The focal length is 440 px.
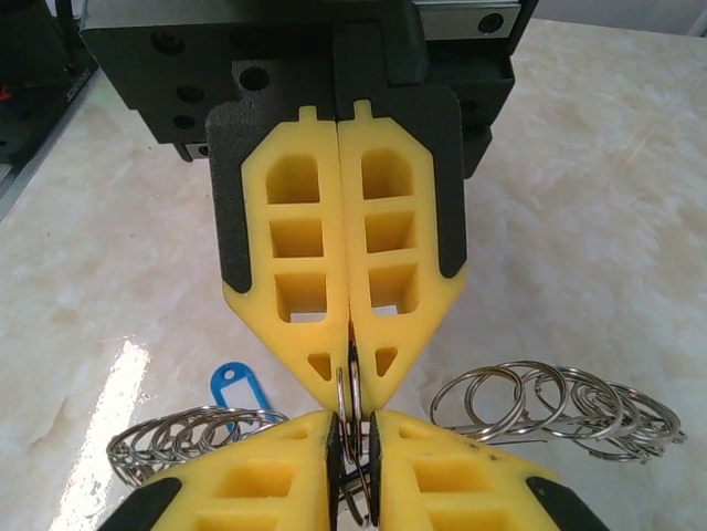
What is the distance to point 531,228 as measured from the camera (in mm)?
318

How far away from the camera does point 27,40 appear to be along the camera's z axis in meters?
0.317

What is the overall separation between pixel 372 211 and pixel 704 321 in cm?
30.2

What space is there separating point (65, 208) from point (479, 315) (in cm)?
27.7

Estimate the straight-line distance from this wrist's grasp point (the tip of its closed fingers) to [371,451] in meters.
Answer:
0.010

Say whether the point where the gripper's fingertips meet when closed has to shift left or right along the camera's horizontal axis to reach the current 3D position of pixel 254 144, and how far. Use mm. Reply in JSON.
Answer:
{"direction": "left", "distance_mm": 20}

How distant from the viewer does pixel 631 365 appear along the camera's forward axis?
0.257 metres

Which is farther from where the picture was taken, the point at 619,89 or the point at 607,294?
the point at 619,89

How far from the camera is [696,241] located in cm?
32.8

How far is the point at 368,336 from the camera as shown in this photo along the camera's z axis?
8.9 centimetres

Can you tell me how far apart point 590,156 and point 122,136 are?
391mm

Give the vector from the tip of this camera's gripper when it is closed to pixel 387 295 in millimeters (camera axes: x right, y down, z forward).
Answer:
(7, -29, 9)

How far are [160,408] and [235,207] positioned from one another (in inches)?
6.61

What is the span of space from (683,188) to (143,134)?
44.8 cm

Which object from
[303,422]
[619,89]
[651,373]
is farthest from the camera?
[619,89]

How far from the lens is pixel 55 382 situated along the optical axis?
21.7 cm

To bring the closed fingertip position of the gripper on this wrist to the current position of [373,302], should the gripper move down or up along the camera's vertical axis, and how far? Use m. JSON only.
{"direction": "up", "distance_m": 0.028}

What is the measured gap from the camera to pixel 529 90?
438 millimetres

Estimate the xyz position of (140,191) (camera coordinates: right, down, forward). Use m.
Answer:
(-0.148, -0.054, 0.300)

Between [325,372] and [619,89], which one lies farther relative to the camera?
[619,89]

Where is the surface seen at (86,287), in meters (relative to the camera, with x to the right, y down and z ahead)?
(-0.156, 0.010, 0.251)

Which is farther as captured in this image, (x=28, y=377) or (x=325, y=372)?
(x=28, y=377)

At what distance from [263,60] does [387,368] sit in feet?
0.228

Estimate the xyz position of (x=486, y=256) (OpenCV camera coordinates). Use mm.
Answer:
(91, -10, 298)

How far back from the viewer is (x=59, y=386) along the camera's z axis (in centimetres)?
21.6

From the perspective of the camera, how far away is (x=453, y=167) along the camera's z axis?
8.9 cm

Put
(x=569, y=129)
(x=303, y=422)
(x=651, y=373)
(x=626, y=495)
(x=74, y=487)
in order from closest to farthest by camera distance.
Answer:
(x=303, y=422) → (x=74, y=487) → (x=626, y=495) → (x=651, y=373) → (x=569, y=129)
